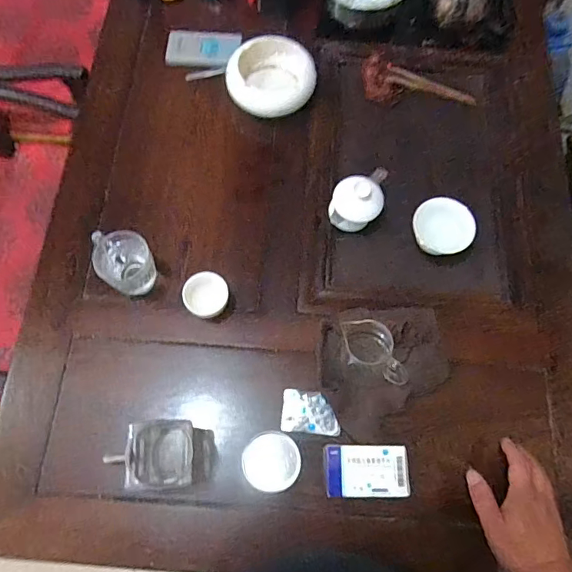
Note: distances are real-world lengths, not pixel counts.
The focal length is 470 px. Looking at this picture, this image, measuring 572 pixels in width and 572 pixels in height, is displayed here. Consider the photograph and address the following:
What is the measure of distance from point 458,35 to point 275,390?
0.736 meters

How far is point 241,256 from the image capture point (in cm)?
74.0

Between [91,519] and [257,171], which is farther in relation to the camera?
[257,171]

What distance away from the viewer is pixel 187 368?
2.245 feet

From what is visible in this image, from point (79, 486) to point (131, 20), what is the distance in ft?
2.587

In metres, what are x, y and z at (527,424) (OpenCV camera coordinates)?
(0.344, 0.196, 0.675)

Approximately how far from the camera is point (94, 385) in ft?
2.183

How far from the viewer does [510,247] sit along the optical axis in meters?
0.766

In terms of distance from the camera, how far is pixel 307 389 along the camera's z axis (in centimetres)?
67.2

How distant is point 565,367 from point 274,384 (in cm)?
42.7

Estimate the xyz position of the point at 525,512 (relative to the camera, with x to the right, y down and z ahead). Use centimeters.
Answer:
(27.1, 25.6, 53.6)

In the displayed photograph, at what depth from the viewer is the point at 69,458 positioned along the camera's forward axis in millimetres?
632

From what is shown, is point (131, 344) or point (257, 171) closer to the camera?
point (131, 344)

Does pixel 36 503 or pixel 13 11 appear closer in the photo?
pixel 36 503

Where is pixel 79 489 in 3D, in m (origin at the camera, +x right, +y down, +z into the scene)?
(-0.268, 0.264, 0.616)

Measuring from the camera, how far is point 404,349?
65.7 centimetres

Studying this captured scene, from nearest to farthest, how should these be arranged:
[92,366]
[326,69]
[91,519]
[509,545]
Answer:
[509,545], [91,519], [92,366], [326,69]

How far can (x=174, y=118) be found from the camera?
0.815 metres

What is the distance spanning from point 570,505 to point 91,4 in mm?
1481

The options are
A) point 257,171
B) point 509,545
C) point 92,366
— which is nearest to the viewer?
point 509,545

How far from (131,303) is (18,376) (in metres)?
0.187

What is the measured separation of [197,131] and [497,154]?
1.704 feet

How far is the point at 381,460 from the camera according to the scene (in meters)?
0.621
